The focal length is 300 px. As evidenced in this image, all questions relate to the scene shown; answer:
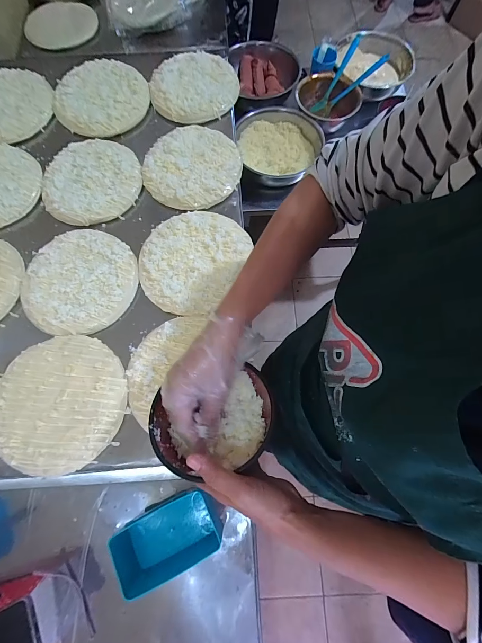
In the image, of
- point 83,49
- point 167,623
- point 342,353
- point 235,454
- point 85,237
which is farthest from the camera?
point 83,49

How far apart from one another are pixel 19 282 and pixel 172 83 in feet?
1.761

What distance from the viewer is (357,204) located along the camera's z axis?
12.38 inches

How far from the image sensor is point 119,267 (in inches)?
20.96

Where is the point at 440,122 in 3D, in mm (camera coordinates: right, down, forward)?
(143, -143, 214)

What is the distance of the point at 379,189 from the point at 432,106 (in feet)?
0.232

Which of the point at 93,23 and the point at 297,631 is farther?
the point at 297,631

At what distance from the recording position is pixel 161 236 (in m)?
0.551

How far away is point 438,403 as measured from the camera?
176mm

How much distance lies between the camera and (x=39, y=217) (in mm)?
610

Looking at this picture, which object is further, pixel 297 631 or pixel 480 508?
pixel 297 631

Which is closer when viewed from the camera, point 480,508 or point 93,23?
point 480,508

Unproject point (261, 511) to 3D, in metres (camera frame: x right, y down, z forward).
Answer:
(0.019, 0.176, 0.276)

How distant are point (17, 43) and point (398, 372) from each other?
4.389 feet

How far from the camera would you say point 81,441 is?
1.407ft

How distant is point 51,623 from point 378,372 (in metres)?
0.585

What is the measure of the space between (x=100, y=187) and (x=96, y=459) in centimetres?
49.8

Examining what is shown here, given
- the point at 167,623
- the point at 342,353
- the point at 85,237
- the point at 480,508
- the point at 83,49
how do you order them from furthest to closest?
the point at 83,49 > the point at 85,237 > the point at 167,623 > the point at 342,353 > the point at 480,508

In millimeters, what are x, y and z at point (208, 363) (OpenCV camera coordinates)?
(-33, 43, 305)

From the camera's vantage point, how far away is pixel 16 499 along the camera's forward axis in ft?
1.753

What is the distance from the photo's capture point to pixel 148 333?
1.649ft

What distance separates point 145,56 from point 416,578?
1.238 meters

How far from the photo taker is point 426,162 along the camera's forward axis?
23.5 cm
